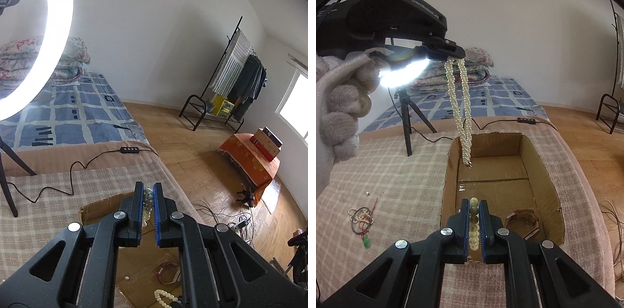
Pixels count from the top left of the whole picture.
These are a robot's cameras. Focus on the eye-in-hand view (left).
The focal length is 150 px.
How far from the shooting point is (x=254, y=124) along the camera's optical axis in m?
2.51

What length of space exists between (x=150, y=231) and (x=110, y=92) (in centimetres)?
89.1

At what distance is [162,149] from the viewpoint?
1.20 metres

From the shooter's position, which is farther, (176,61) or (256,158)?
(176,61)

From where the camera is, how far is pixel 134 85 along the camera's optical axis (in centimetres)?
153.1

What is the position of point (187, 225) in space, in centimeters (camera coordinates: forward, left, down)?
(6.9, -1.8, 3.8)

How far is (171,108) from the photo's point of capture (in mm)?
2066

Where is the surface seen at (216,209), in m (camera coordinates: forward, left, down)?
(0.919, -0.446, 0.394)

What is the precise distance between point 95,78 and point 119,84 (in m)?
0.43

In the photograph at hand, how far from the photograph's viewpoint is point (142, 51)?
4.088 ft

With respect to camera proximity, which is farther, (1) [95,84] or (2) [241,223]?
(1) [95,84]

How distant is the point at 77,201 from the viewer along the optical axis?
30.4 cm

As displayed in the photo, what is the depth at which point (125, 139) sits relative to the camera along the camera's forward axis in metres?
0.58

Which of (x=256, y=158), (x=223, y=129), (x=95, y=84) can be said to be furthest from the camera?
(x=223, y=129)

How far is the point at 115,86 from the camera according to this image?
4.653 ft

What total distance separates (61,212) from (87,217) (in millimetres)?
65

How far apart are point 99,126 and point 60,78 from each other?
524 millimetres
